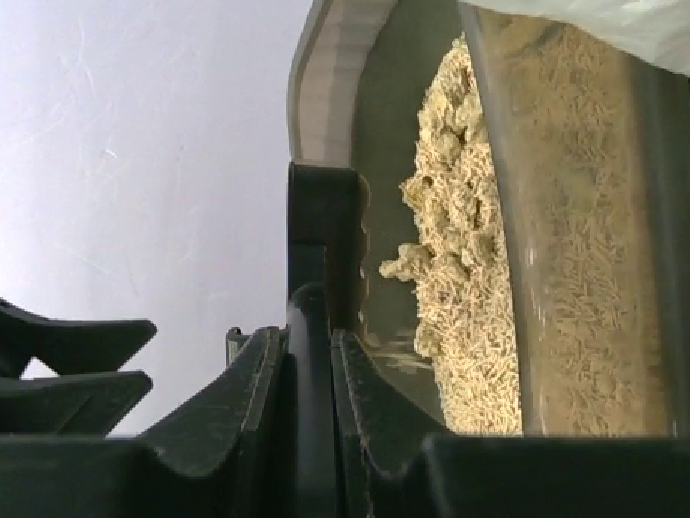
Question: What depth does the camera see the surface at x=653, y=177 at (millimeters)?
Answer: 156 millimeters, roughly.

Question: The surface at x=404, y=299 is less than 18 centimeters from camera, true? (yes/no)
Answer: No.

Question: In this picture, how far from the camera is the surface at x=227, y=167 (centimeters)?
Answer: Around 74 centimeters.

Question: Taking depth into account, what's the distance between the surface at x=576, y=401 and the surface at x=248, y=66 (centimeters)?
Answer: Looks like 67 centimeters.

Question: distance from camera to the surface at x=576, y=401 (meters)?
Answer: Roughly 0.15 meters.

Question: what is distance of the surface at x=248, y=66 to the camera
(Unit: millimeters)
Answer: 731 millimeters, roughly.

